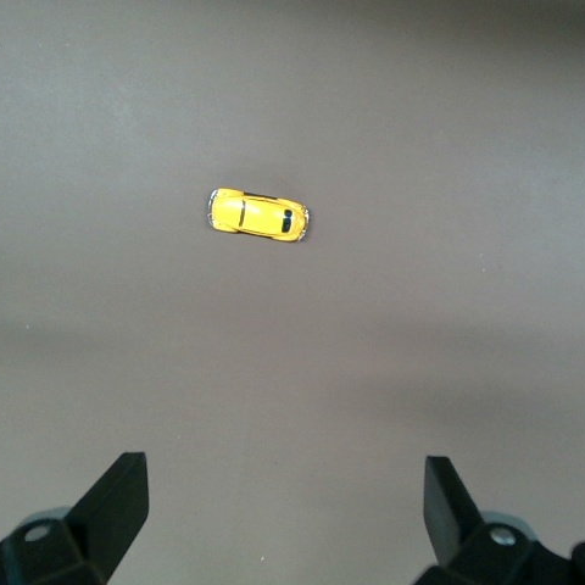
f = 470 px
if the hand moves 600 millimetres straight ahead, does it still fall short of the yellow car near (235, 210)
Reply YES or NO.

NO

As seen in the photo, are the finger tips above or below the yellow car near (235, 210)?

below

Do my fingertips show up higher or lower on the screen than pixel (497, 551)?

higher

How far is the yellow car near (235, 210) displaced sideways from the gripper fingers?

left by 7.9 centimetres

